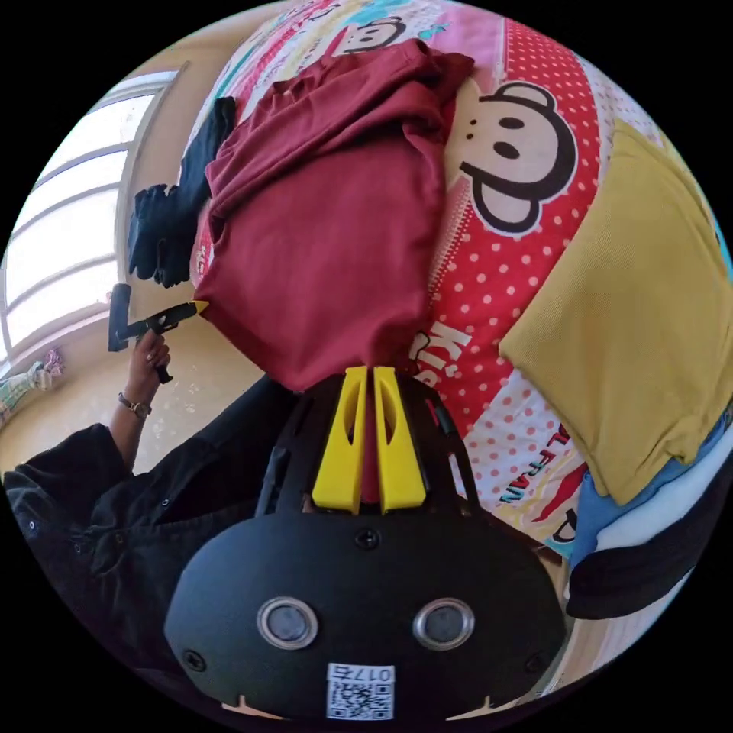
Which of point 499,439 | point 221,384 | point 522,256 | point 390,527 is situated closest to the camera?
point 390,527

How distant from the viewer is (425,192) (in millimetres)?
137

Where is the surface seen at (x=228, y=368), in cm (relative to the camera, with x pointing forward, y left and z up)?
(102.6, 75.1, 3.8)

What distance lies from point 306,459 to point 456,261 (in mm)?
176

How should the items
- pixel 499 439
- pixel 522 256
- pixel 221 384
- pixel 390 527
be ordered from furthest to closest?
pixel 221 384 > pixel 499 439 > pixel 522 256 > pixel 390 527

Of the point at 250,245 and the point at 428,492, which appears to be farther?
the point at 250,245

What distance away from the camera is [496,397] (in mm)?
169

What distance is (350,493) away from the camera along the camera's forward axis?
2.39 inches

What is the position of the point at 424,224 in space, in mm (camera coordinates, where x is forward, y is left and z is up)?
(146, -49, 125)

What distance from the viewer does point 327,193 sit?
17.3cm

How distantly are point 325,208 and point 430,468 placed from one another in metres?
0.244

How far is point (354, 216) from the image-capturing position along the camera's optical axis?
0.562 ft

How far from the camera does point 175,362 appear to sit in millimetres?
993

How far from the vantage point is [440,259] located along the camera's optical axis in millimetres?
158

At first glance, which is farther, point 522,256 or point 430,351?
point 430,351

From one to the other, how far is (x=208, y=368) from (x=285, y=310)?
1.120 metres

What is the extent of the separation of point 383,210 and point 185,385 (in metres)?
1.279

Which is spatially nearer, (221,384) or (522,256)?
(522,256)

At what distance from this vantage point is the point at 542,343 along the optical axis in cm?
12.0

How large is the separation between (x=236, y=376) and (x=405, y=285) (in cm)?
110.1

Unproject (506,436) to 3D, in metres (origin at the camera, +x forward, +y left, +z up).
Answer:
(0.172, -0.134, -0.058)

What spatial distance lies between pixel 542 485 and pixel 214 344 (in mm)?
1498

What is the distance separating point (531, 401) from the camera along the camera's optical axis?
154 mm
